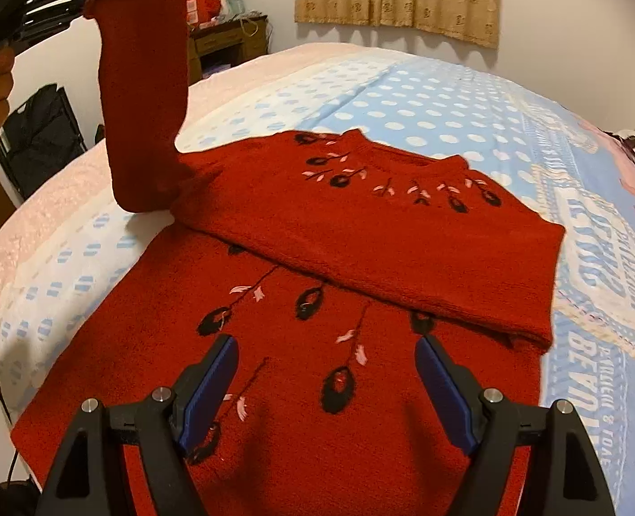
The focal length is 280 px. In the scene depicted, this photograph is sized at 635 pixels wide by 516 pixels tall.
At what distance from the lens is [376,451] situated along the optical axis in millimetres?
124

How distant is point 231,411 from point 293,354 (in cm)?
5.5

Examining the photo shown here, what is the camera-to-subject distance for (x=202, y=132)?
1.385 feet

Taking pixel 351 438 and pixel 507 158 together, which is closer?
pixel 351 438

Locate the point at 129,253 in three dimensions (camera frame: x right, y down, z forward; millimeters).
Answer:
(-203, -6, 248)

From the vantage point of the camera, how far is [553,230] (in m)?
0.213

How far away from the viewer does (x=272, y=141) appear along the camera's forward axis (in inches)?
13.86

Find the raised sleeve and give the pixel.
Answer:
(145, 103)

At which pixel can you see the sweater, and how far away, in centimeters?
(322,313), 19.1 centimeters

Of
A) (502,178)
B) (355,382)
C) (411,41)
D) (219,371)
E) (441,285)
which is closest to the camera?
(219,371)

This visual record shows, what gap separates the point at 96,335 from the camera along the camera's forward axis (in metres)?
0.175

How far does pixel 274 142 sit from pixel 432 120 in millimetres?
280

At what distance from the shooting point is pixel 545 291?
0.176 m

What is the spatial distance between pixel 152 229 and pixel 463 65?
2080 mm

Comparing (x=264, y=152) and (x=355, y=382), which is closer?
(x=355, y=382)

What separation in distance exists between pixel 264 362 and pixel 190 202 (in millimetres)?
192

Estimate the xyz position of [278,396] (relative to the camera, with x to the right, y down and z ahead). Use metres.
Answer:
(-0.024, 0.083, 0.150)

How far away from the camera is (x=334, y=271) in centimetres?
20.9

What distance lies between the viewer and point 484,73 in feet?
2.635
